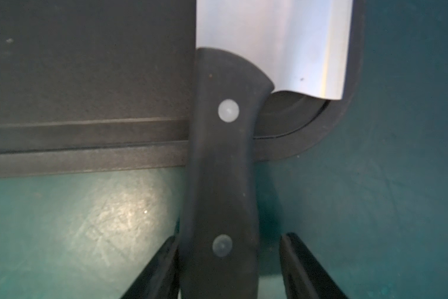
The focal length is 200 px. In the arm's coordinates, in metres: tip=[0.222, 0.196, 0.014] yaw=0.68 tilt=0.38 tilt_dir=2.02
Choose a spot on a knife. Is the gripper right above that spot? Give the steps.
Knife: at (227, 152)
Where the gripper would land: (235, 257)
Error right in the picture ≈ -0.006 m
Error up in the picture ≈ 0.050 m
Picture right, in the arm's axes = (cos(yaw), sin(yaw)) = (cos(0.68), sin(0.68)) = (0.778, 0.629)
Picture up, in the arm's axes = (-sin(yaw), cos(yaw)) = (-0.629, 0.778)
Move = error right × picture right + error up × picture up = -0.006 × (0.778, 0.629) + 0.050 × (-0.629, 0.778) = (-0.036, 0.035) m
New position = tip + move = (0.222, 0.196) + (-0.036, 0.035) = (0.186, 0.231) m
Length of the move = √((-0.036)² + 0.035²) = 0.050 m
Lined up (within 0.02 m)? 0.050 ≥ 0.02, so no
